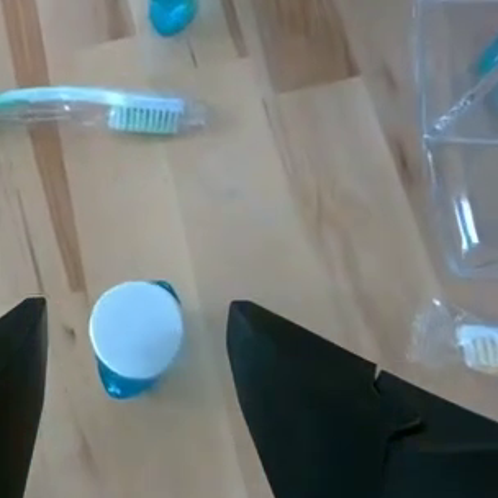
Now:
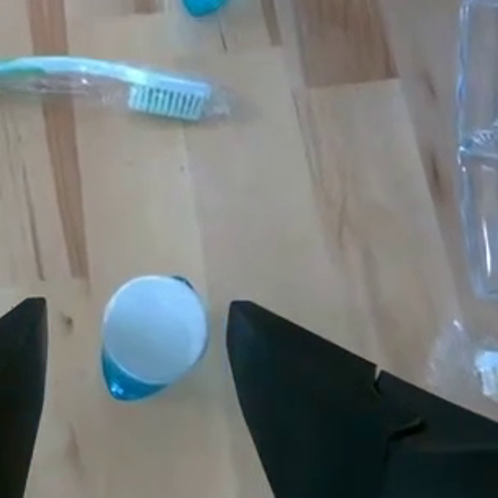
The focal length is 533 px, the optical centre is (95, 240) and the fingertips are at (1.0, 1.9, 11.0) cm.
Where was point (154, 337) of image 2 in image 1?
[137, 336]
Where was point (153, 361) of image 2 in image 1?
[139, 358]
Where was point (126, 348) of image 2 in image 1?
[114, 349]
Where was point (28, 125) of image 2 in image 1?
[18, 152]
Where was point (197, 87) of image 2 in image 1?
[171, 103]
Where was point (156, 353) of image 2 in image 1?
[142, 351]
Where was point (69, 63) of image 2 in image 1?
[51, 92]
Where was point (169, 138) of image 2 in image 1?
[150, 152]
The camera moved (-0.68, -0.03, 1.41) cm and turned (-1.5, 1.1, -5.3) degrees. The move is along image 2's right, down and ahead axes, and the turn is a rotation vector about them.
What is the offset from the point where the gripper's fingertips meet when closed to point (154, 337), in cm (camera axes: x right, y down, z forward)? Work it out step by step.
Match in image 1: (137, 336)
Lens distortion: small
Without the rotation = (137, 336) rotated by (1.5, -1.1, 5.3) degrees = (118, 325)
Parallax in x = 118 − 154 = -36 px
Pixels from centre = 118 − 95 = 23 px
Depth = (focal length × move right − pixels from centre × move ahead) ÷ parallax = (533 × (-0.68) − 23 × 1.41) ÷ (-36) = (-362.44 − 32.43) ÷ (-36) = -394.87 ÷ (-36) = 11.0 cm
Right of the camera = (x − centre x) × depth ÷ focal length = (154 − 95) × 11.0 ÷ 533 = 1.2 cm
Down from the camera = (y − centre y) × depth ÷ focal length = (337 − 240) × 11.0 ÷ 533 = 2.0 cm
Offset = (right, down, depth) − fingertips = (1.2, 2.0, 11.0) − (1.0, 1.9, 11.0) = (0.2, 0.1, 0.0) cm
Between the fingers? yes
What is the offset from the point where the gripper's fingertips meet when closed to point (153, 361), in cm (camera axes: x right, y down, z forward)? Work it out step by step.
Match in image 1: (139, 358)
Lens distortion: small
Without the rotation = (139, 358) rotated by (1.5, -1.1, 5.3) degrees = (118, 346)
Parallax in x = 118 − 153 = -35 px
Pixels from centre = 118 − 95 = 23 px
Depth = (focal length × move right − pixels from centre × move ahead) ÷ parallax = (533 × (-0.68) − 23 × 1.41) ÷ (-35) = (-362.44 − 32.43) ÷ (-35) = -394.87 ÷ (-35) = 11.3 cm
Right of the camera = (x − centre x) × depth ÷ focal length = (153 − 95) × 11.3 ÷ 533 = 1.2 cm
Down from the camera = (y − centre y) × depth ÷ focal length = (361 − 240) × 11.3 ÷ 533 = 2.6 cm
Offset = (right, down, depth) − fingertips = (1.2, 2.6, 11.3) − (1.0, 1.9, 11.0) = (0.2, 0.7, 0.3) cm
Between the fingers? yes
